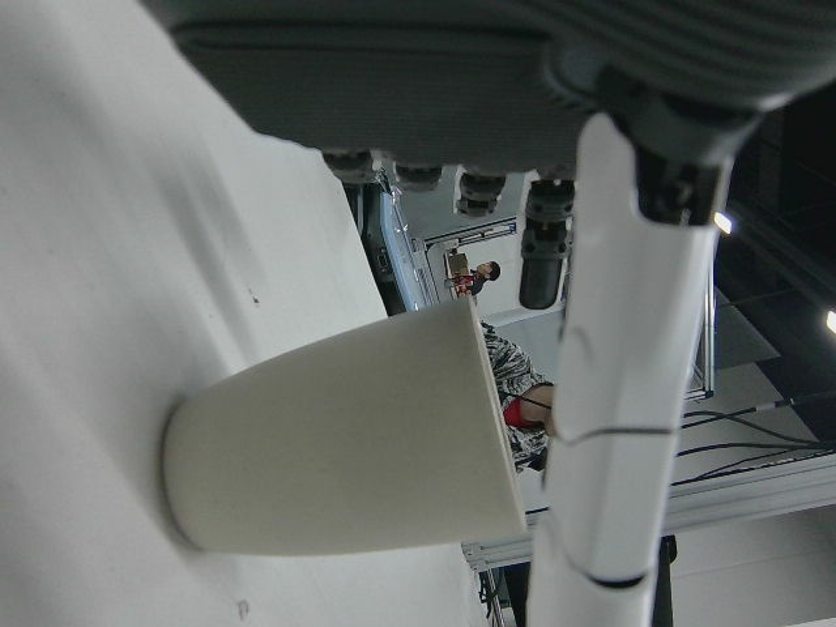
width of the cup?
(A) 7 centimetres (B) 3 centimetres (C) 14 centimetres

(A)

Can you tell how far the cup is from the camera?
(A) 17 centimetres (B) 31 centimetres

(A)

